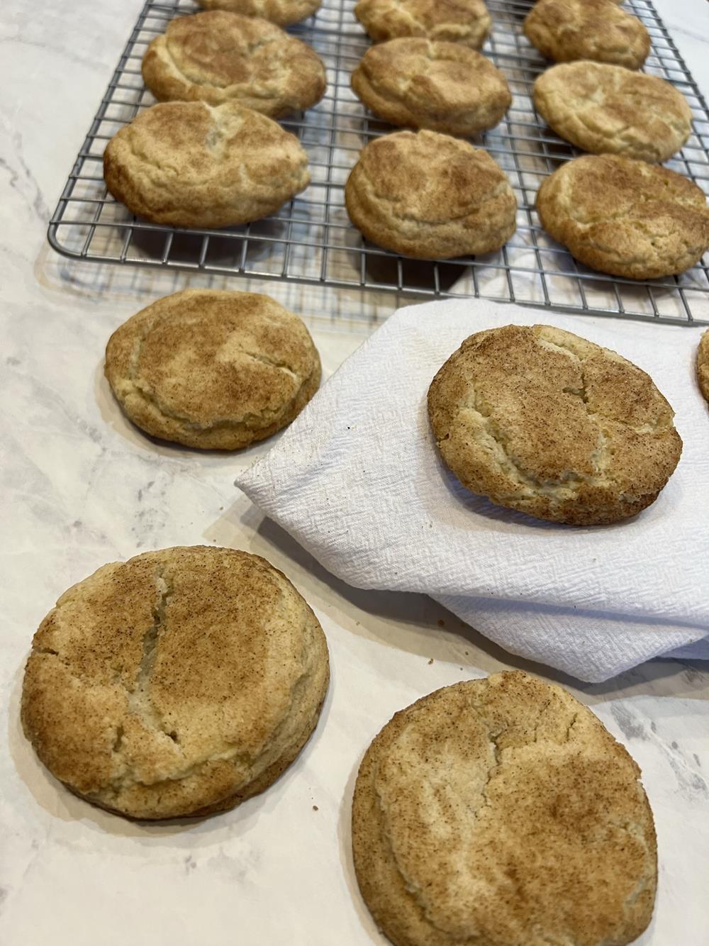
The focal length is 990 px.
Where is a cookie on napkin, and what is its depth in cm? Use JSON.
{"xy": [553, 425], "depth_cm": 31.5}
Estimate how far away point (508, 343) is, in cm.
33.3
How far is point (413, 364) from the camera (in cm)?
35.2
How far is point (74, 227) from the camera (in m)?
0.45
